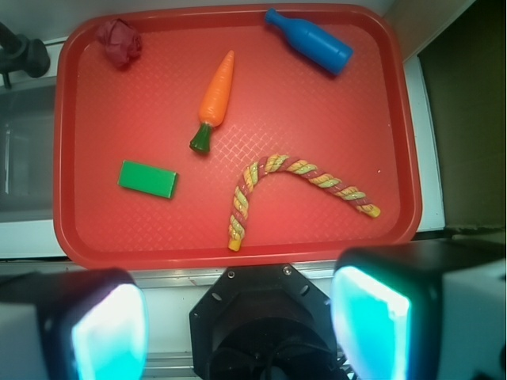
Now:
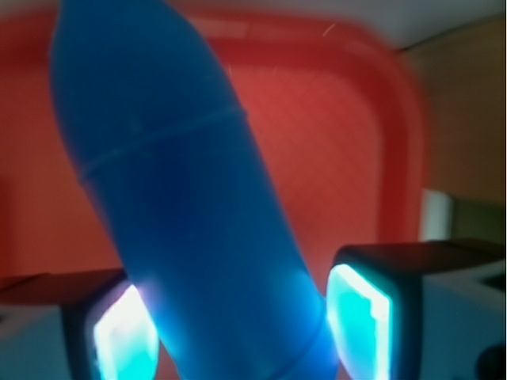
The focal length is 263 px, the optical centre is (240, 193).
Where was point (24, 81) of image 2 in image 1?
[251, 40]
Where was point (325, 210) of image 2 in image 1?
[367, 86]
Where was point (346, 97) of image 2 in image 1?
[370, 44]
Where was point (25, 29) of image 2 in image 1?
[255, 22]
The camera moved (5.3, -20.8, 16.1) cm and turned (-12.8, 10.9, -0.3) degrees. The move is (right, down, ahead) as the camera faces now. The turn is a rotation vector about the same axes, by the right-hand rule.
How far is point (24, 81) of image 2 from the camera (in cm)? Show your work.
Match in image 1: (251, 40)
Lens distortion: too large to triangulate
Depth by eye ≈ 10.5 cm
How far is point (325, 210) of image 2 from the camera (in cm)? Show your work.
Match in image 1: (367, 86)
Lens distortion: small
With the camera's turn undone = (367, 86) rotated by (12.8, -10.9, 0.3) degrees = (322, 22)
Disparity in y = 22 − 210 = -188 px
Pixels from centre = 22 − 193 = -171 px
Depth = (focal length × move down − pixels from centre × move ahead) ÷ disparity = (263 × (-20.8) − (-171) × 16.1) ÷ (-188) = (-5470.4 − (-2753.1)) ÷ (-188) = -2717.3 ÷ (-188) = 14.5 cm
